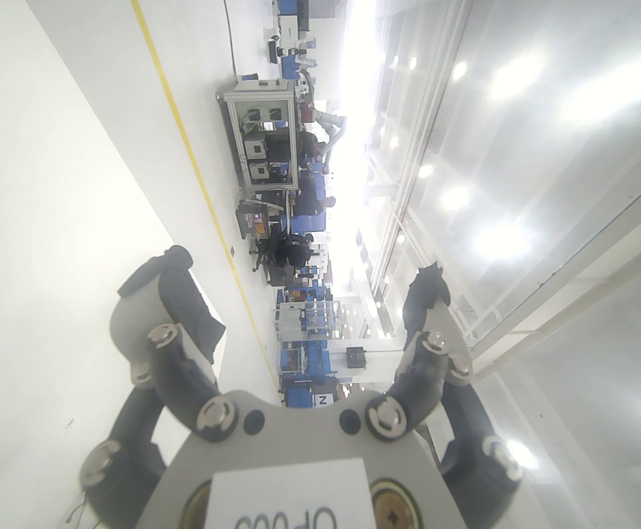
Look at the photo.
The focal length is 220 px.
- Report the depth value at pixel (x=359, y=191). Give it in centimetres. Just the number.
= 528.1
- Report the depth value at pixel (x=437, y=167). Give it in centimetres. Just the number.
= 406.4
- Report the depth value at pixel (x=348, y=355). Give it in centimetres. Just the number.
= 596.7
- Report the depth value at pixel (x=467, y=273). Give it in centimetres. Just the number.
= 383.9
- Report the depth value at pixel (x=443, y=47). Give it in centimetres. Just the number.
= 350.2
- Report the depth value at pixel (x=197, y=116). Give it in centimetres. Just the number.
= 216.9
